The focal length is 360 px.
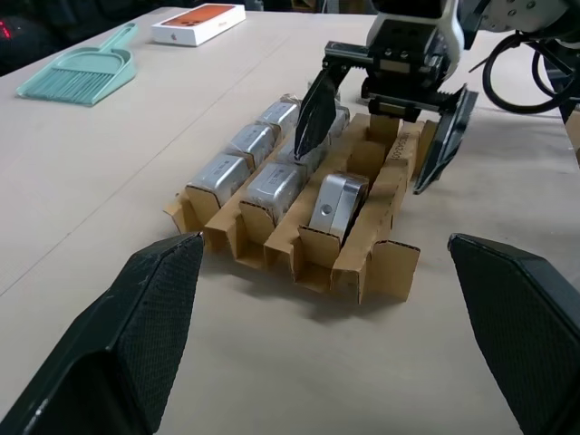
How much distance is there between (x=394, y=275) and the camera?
20.7 centimetres

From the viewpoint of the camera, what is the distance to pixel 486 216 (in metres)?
0.26

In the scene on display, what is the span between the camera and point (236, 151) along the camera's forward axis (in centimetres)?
27.2

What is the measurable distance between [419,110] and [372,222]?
0.09 meters

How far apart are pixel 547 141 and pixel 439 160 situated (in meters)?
0.20

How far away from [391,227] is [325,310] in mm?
84

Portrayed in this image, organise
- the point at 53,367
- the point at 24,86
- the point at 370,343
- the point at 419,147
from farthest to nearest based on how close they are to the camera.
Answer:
1. the point at 24,86
2. the point at 419,147
3. the point at 370,343
4. the point at 53,367

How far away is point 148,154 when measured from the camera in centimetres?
36.6

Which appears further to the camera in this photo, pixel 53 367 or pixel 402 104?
pixel 402 104

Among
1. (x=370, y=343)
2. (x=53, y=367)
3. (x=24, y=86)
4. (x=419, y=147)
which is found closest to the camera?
(x=53, y=367)

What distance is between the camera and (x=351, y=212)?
22.3 centimetres

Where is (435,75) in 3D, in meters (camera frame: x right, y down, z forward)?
(0.091, -0.090, 0.222)

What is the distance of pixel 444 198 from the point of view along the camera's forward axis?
27.7 centimetres

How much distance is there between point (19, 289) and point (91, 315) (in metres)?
0.25

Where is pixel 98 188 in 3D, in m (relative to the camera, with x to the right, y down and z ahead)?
(-0.179, -0.027, 0.328)

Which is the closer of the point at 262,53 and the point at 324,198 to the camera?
the point at 324,198

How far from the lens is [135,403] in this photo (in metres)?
0.06

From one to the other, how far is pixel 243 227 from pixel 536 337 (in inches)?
7.80

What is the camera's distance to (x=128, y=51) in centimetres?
55.3

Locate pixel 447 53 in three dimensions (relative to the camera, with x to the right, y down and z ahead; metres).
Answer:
(0.098, -0.104, 0.221)

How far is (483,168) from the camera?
0.999 feet

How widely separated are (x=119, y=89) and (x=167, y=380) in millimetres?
539

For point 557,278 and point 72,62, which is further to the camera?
point 72,62
